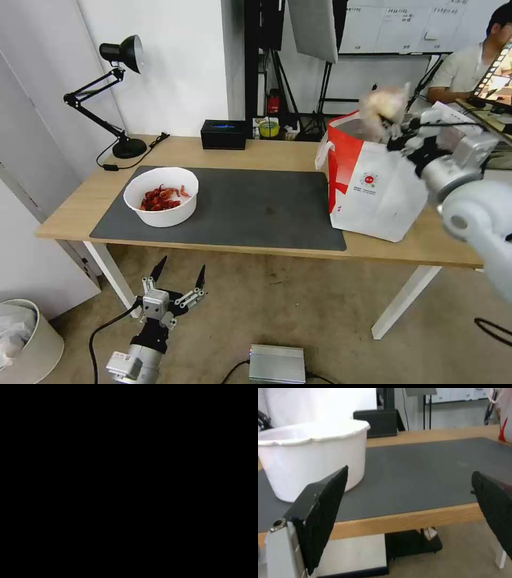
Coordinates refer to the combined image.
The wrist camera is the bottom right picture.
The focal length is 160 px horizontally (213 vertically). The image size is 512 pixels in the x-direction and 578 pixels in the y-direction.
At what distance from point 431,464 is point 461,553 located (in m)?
1.070

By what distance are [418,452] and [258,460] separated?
554 mm

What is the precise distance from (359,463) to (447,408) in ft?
10.353

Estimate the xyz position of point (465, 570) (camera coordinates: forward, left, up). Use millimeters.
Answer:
(1151, -589, -480)

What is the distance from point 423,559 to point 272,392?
1237 mm

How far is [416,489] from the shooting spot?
33.9 cm

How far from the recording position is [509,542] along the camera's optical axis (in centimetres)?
8.8

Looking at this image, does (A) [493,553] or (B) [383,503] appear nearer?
(B) [383,503]

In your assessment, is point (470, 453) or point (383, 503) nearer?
point (383, 503)

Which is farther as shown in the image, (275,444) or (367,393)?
(367,393)

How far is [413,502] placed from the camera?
0.304 meters

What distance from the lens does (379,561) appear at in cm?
117.4

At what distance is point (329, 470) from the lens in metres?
0.307

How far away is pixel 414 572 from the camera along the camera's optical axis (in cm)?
117.7

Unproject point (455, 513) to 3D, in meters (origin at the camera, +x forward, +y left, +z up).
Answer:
(0.283, -0.128, -0.041)

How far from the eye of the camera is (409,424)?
3.094m

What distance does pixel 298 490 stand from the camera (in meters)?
0.310
